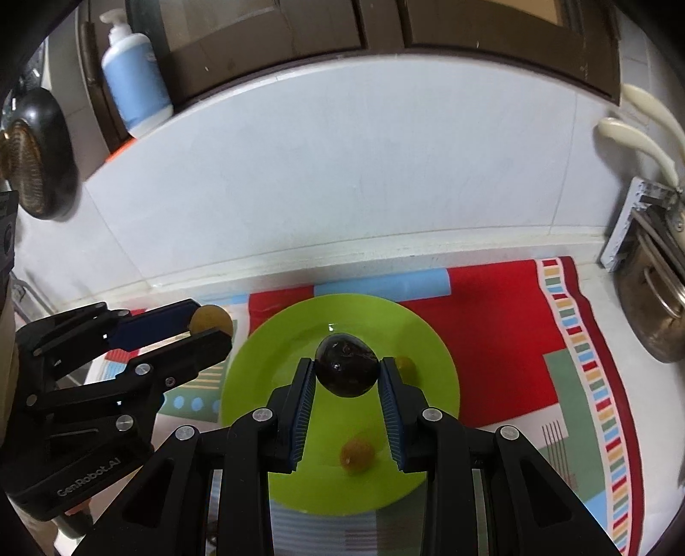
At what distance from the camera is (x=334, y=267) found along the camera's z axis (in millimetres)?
295

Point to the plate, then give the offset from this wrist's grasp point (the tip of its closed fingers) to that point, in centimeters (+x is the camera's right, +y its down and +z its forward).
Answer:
(257, 385), offset (-8.9, 5.4, 11.0)

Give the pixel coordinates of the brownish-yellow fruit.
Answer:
(210, 322)

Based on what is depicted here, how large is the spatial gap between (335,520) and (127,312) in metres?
0.212

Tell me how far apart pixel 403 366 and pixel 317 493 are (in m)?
0.128

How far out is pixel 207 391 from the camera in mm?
251

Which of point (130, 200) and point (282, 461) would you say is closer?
point (282, 461)

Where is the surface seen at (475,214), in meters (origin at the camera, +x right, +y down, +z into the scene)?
(0.142, -0.088, 0.256)

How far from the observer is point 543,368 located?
206 mm

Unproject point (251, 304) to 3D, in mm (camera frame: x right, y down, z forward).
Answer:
(-117, 12, 311)

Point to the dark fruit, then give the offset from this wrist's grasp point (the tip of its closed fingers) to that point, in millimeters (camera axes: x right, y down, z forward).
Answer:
(348,366), offset (0, -7, -24)

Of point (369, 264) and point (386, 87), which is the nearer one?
point (386, 87)

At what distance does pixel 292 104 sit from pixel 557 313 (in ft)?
1.151

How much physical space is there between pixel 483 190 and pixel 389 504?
298 millimetres

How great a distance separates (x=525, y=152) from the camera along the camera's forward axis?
0.193 meters

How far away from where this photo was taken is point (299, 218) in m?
0.264

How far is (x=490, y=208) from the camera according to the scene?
9.82 inches

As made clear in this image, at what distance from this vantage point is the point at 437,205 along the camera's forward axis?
252mm

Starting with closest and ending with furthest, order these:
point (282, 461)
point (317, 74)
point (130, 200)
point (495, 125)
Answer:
1. point (282, 461)
2. point (317, 74)
3. point (495, 125)
4. point (130, 200)

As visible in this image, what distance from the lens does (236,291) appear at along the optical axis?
12.50 inches

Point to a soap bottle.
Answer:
[135,86]
